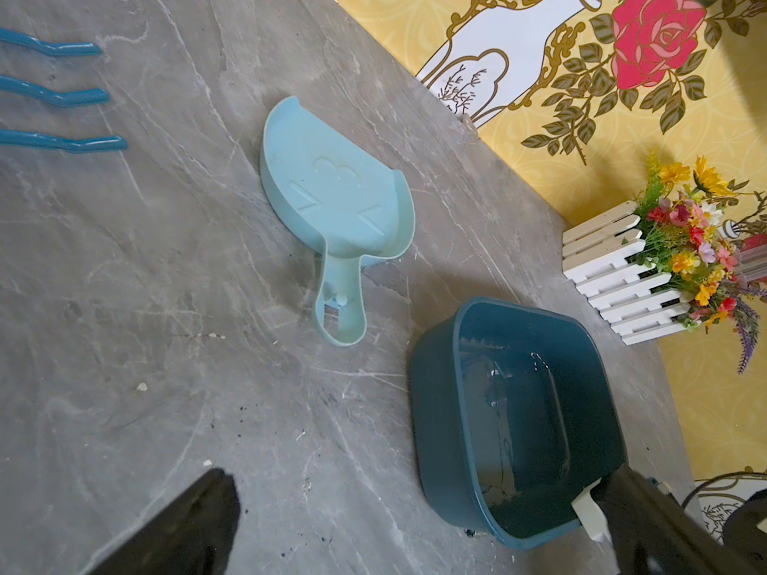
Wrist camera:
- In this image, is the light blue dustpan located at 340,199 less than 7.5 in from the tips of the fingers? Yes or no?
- No
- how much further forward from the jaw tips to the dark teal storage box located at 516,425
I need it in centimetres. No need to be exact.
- 23 cm
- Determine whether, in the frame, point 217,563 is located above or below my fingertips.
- Below
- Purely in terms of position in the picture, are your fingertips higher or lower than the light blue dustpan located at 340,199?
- Lower
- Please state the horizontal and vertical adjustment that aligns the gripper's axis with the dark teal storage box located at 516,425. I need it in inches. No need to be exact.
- 4 in to the right; 9 in down
